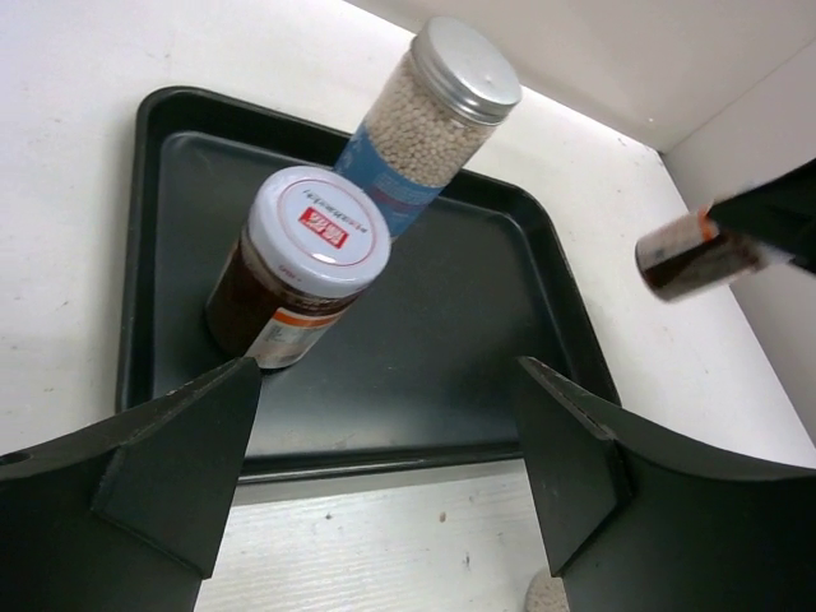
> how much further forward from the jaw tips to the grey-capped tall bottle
14cm
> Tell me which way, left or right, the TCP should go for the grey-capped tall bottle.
right
